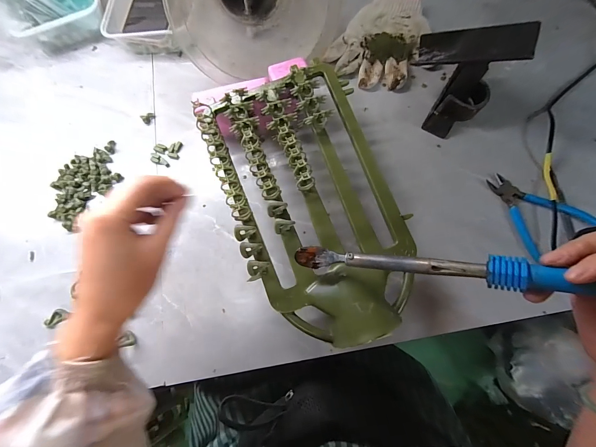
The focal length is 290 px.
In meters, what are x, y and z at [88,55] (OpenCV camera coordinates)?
(-0.371, -0.296, 0.519)

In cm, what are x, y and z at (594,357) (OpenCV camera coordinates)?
(25.1, 11.3, 24.8)

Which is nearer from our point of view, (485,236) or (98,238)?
(98,238)

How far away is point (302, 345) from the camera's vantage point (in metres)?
0.363

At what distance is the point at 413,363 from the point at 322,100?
16.35 inches

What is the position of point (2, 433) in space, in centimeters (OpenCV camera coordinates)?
(-19.3, 13.7, 19.2)

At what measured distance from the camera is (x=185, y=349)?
364 millimetres

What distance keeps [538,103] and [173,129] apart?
22.88 inches

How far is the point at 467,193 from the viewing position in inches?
16.25

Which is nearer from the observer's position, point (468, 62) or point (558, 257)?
point (558, 257)

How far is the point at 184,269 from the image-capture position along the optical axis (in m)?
0.393

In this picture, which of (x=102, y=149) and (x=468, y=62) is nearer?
(x=468, y=62)

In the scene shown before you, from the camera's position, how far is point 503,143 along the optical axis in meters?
0.437

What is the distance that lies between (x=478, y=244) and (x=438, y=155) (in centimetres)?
14.0

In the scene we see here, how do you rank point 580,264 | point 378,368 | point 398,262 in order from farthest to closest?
point 378,368 → point 398,262 → point 580,264

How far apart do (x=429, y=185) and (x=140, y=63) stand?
0.518 meters

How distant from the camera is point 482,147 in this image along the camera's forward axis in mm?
439

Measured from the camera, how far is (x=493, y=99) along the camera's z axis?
47.0 cm

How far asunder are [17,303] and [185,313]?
237 mm

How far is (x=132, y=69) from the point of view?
1.657 feet

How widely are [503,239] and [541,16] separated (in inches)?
16.73

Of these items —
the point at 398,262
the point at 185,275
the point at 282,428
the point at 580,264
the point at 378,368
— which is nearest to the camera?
the point at 580,264

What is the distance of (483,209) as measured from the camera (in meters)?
0.406
